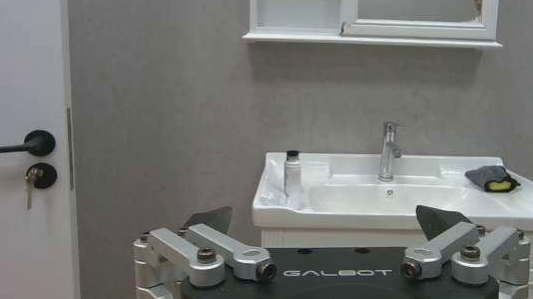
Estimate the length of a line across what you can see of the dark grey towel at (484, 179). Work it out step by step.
True span ~ 13.3 cm
Opposite edges: (468, 179), (513, 179)
Apparent span = 513 - 468 = 45 px
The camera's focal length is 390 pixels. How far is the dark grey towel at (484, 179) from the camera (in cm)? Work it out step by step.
Depth = focal length * true span / apparent span = 390 * 13.3 / 45 = 115.3 cm
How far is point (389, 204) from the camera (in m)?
1.215
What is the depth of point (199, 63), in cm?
128.7
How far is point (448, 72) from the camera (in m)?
1.308
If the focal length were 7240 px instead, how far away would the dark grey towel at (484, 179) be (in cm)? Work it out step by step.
Depth = focal length * true span / apparent span = 7240 * 13.3 / 45 = 2139.8 cm
